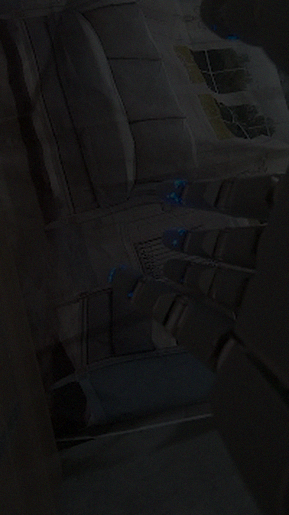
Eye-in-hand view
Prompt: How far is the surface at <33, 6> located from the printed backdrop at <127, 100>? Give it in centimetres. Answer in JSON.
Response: {"result_cm": 37.7}

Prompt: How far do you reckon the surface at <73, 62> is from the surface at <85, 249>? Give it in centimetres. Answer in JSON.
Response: {"result_cm": 47.3}

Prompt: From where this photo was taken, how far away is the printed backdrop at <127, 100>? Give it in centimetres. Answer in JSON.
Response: {"result_cm": 77.7}

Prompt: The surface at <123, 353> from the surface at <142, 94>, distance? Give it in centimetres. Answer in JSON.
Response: {"result_cm": 65.0}

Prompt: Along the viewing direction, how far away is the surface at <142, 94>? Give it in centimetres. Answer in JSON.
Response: {"result_cm": 79.4}

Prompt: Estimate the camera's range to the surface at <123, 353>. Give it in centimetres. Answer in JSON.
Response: {"result_cm": 81.4}

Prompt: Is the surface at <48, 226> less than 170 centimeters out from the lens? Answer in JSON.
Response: {"result": true}

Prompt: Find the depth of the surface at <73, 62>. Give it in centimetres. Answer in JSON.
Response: {"result_cm": 77.5}

